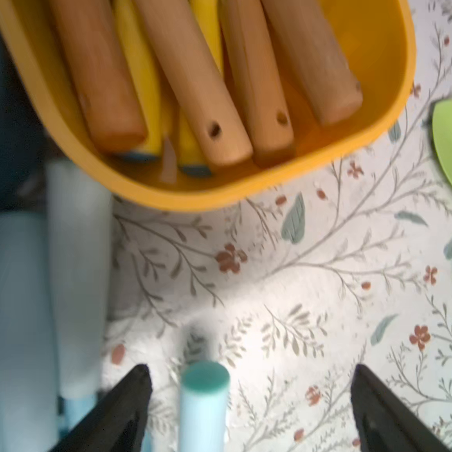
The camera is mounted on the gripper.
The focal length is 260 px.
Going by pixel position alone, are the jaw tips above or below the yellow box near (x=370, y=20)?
below

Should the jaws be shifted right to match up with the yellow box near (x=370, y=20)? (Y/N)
Y

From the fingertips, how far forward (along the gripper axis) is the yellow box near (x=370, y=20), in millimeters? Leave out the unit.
98

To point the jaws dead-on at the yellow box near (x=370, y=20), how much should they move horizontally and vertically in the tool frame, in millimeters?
61 to the right, 115 up

